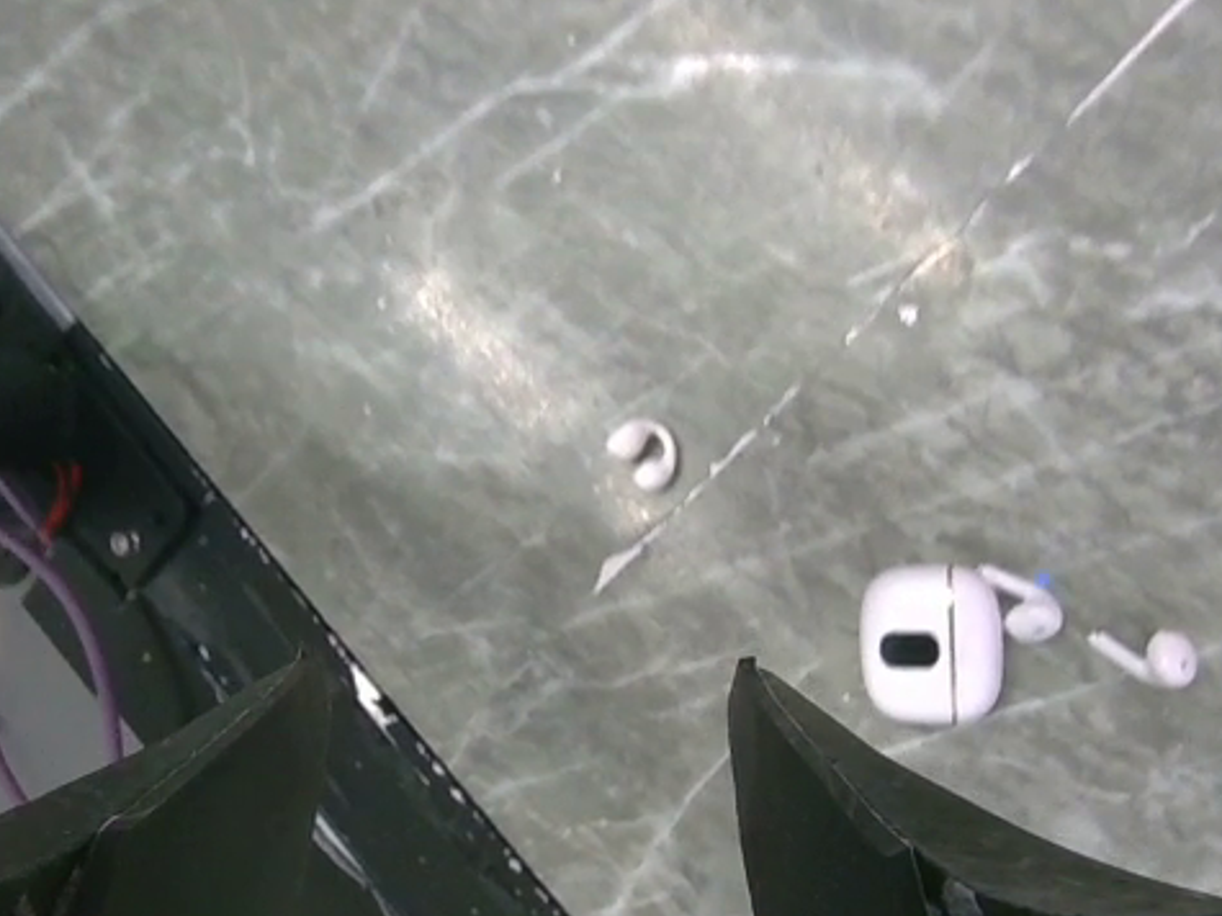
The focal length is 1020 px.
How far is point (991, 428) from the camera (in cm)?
34.1
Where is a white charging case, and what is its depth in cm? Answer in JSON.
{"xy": [932, 621], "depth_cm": 33.1}
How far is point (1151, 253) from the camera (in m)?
0.319
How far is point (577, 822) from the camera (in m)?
0.411
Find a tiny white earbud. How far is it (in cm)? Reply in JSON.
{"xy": [639, 441], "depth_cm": 38.0}
